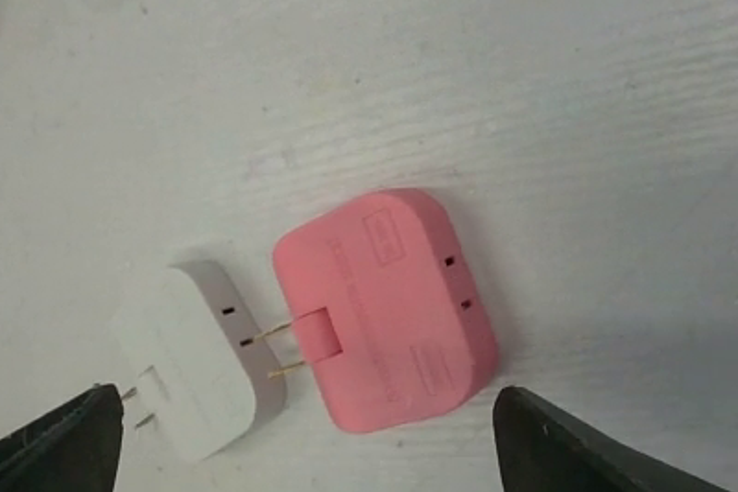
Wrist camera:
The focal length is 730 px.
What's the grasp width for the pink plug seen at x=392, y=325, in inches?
Close to 2.2 inches.
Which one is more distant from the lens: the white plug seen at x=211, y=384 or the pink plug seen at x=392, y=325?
The white plug is the farther one.
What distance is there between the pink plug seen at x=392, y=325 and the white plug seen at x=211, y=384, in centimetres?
Somewhere around 7.7 centimetres.
